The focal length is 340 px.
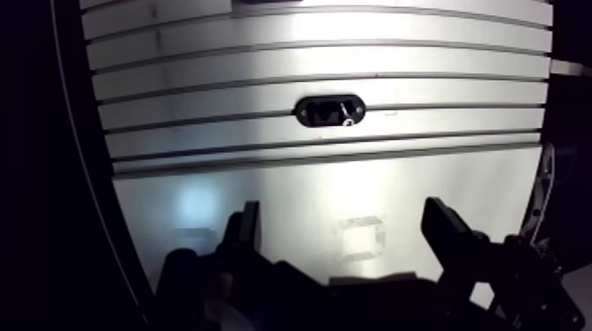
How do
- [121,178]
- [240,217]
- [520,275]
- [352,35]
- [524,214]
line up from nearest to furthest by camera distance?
1. [520,275]
2. [240,217]
3. [352,35]
4. [121,178]
5. [524,214]

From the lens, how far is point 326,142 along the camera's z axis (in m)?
0.521

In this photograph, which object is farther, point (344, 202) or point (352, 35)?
point (344, 202)

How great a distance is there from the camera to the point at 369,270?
622 millimetres

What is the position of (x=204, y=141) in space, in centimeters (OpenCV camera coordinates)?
(-12.0, -4.2, 50.9)

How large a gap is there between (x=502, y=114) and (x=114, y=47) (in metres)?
0.649

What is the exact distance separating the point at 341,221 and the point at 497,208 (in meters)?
0.325

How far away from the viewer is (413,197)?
0.554 meters

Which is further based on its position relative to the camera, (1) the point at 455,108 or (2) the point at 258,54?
(1) the point at 455,108

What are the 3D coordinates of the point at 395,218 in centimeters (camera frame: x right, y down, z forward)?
(19.8, 8.8, 57.2)

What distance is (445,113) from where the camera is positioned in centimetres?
50.0

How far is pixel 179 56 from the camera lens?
45.6 centimetres

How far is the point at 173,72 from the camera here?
0.462m

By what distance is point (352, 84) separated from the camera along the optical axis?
1.574 ft

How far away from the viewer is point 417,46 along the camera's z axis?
0.458 metres

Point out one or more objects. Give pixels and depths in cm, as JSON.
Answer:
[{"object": "bolt", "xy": [346, 113], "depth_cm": 47.0}]

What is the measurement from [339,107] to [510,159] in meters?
0.351

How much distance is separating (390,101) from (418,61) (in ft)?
0.253
